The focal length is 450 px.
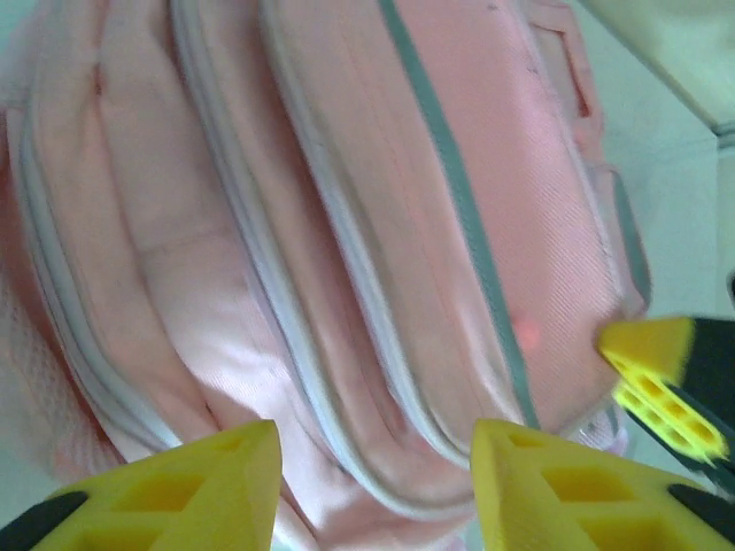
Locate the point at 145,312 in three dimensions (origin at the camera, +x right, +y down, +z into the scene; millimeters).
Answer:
(-84, 14, 169)

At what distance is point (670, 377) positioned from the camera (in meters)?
0.18

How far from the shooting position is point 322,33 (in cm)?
15.1

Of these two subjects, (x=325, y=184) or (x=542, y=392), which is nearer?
(x=325, y=184)

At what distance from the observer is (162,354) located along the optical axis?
16.9cm

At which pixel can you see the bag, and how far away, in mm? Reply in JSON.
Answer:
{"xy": [345, 207], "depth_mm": 145}

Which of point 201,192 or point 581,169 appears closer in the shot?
point 201,192

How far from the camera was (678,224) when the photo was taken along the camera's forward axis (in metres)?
0.58

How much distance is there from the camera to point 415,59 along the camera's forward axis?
0.565 ft

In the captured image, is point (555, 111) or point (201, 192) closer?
point (201, 192)

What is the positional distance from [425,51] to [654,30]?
0.51 metres

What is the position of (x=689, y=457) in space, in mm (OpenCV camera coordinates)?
(144, 82, 200)

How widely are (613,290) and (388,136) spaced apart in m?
0.14

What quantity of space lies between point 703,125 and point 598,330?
2.049 ft

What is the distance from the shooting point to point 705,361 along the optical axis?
0.18 m

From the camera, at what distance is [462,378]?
0.16m

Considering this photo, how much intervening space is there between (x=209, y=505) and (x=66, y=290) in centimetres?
13.3

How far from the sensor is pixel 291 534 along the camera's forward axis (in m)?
0.17
